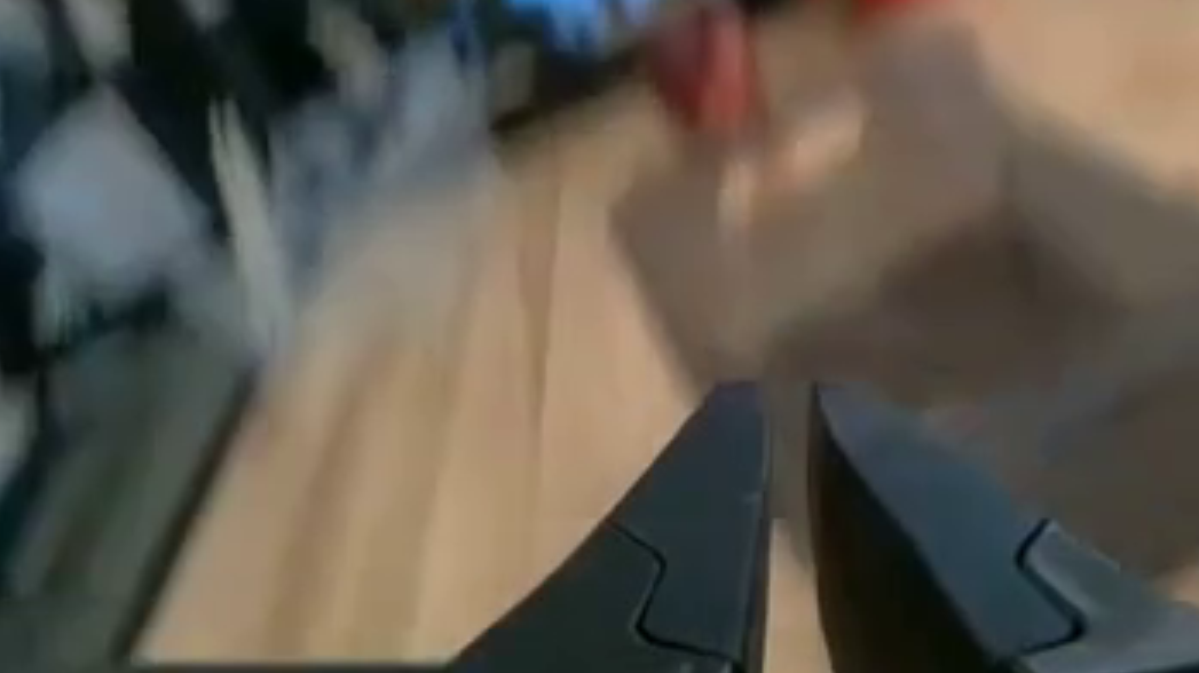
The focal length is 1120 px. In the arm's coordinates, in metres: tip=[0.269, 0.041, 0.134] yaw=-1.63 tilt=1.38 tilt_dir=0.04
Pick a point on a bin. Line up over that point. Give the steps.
Bin: pixel (1052, 327)
Going straight down, the gripper lands: below the picture
Offset right in the picture ~ 0.031 m
Offset up in the picture ~ 0.183 m
Picture right, in the arm's axes = (cos(yaw), sin(yaw)) = (cos(-1.63), sin(-1.63)) = (-0.059, -0.998)
Picture up, in the arm's axes = (-sin(yaw), cos(yaw)) = (0.998, -0.059)
Move = offset right * picture right + offset up * picture up = 0.031 * (-0.059, -0.998) + 0.183 * (0.998, -0.059) = (0.181, -0.042) m
Goal = tip + move = (0.269, 0.041) + (0.181, -0.042) = (0.450, -0.001) m
Distance to move = sqrt(0.181**2 + (-0.042)**2) = 0.186 m
Lined up before moving (within 0.02 m)? 0.186 >= 0.02, so no
